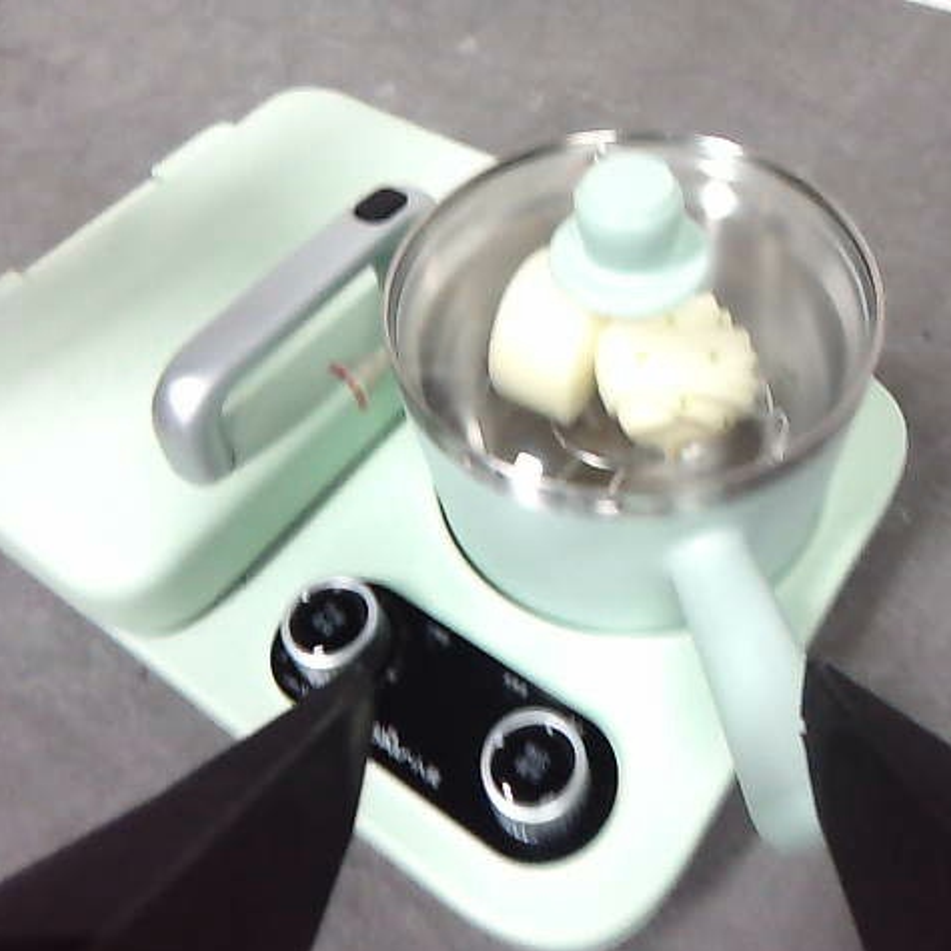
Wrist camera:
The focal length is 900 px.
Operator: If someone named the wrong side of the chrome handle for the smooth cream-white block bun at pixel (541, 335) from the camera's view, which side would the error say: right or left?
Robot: left
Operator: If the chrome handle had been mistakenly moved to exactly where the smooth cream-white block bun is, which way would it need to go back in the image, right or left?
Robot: left
